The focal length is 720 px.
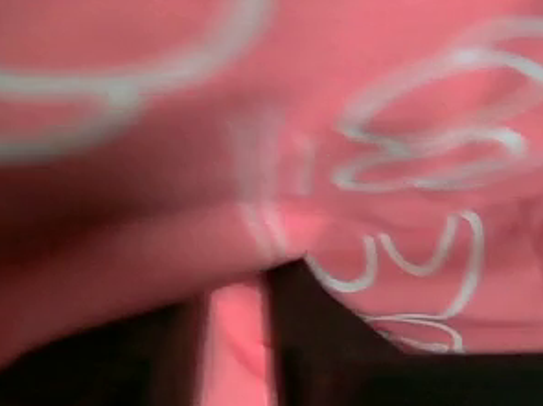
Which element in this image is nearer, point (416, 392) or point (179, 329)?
point (416, 392)

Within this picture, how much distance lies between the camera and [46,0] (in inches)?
3.17

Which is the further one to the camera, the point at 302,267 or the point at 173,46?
the point at 302,267

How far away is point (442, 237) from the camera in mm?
136

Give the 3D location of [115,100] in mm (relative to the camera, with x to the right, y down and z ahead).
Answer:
(-20, -13, 91)

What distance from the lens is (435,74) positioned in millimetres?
106

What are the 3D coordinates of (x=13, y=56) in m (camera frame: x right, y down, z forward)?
(-0.031, -0.017, 0.084)

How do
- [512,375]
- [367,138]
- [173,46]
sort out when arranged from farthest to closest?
[367,138] → [173,46] → [512,375]

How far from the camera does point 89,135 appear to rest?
0.304 ft

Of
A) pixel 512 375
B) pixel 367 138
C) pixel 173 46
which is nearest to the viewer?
pixel 512 375

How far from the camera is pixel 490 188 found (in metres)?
0.130

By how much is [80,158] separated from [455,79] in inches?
2.21

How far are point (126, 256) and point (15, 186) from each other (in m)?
0.018

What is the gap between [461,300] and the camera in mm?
143

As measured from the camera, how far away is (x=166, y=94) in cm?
9.2

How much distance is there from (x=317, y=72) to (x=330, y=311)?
0.107 feet

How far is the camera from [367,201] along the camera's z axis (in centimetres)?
12.3

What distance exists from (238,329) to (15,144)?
51 millimetres

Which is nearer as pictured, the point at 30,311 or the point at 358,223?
the point at 30,311

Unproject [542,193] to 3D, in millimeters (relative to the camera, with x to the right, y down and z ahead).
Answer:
(52, -2, 138)

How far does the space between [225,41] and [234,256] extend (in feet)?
0.114

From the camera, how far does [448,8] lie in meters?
0.097

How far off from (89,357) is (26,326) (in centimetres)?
1.8
